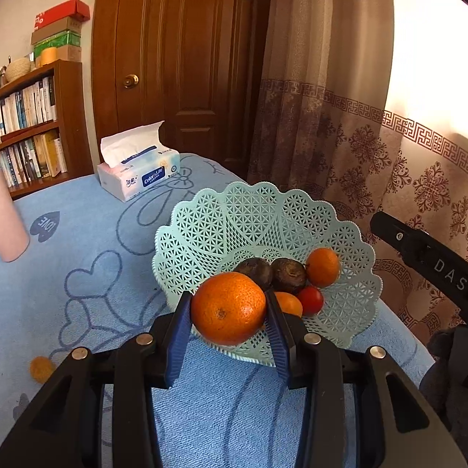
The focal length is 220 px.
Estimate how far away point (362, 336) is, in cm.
17.9
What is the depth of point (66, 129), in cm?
65.2
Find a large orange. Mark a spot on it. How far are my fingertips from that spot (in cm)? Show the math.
Where the fingertips would meet: pixel (227, 297), depth ≈ 13.1 cm
Large orange: pixel (229, 308), depth ≈ 9.9 cm
Ahead = object depth - fingertip depth = 9.9 - 13.1 = -3.2 cm
Right of the fingertips ≈ 0.1 cm
Down from the fingertips ≈ -0.3 cm
Total distance = sqrt(ahead^2 + right^2 + down^2) = sqrt((-3.2)^2 + 0.1^2 + (-0.3)^2) = 3.2 cm
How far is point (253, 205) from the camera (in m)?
0.276
